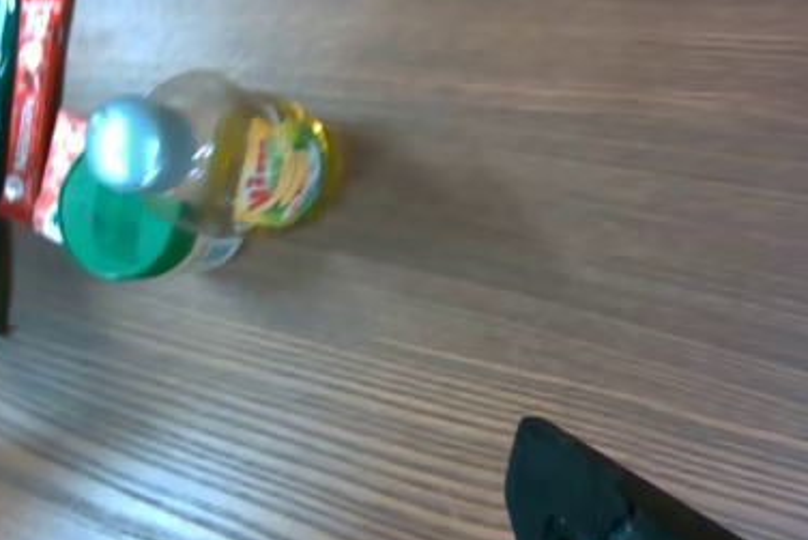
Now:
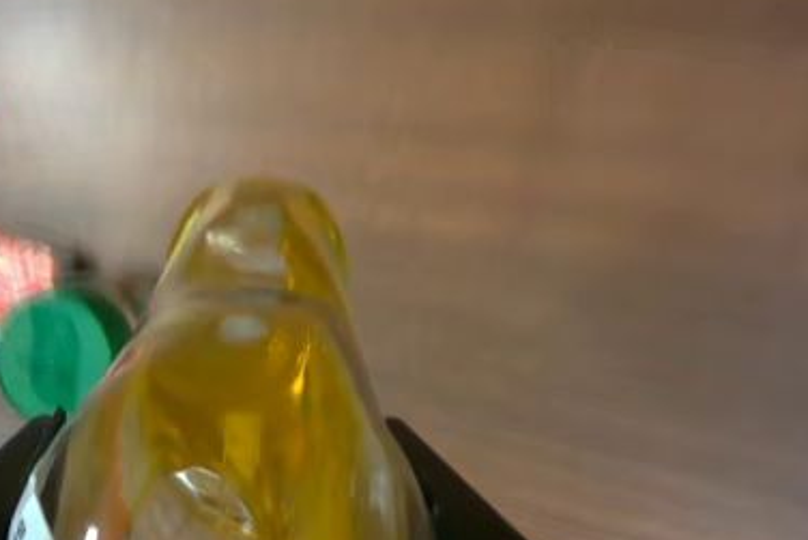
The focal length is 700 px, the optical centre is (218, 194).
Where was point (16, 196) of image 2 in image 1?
[93, 83]
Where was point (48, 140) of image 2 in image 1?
[127, 28]
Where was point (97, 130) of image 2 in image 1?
[176, 15]
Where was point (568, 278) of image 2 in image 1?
[671, 150]
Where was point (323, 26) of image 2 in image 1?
out of view
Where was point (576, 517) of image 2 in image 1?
[673, 416]
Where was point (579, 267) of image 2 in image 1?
[684, 138]
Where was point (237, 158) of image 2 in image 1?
[315, 36]
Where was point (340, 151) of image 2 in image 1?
[423, 24]
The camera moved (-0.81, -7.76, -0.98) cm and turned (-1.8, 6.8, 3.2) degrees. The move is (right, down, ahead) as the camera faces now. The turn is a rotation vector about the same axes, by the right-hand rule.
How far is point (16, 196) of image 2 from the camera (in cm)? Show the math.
In image 1: (93, 83)
Lens distortion: small
With the camera's turn undone = (93, 83) rotated by (1.8, -6.8, -3.2) degrees = (-3, 66)
Parallax in y = 66 - 196 = -130 px
Pixels from centre = 66 - 194 = -128 px
Depth = (focal length × move down - pixels from centre × move ahead) / parallax = (700 × (-7.76) - (-128) × (-0.98)) / (-130) = (-5432 - 125.44) / (-130) = -5557.44 / (-130) = 42.7 cm
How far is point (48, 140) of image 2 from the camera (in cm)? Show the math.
In image 1: (127, 28)
Lens distortion: small
With the camera's turn undone = (127, 28) rotated by (1.8, -6.8, -3.2) degrees = (30, 8)
Parallax in y = 8 - 140 = -132 px
Pixels from centre = 8 - 194 = -186 px
Depth = (focal length × move down - pixels from centre × move ahead) / parallax = (700 × (-7.76) - (-186) × (-0.98)) / (-132) = (-5432 - 182.28) / (-132) = -5614.28 / (-132) = 42.5 cm
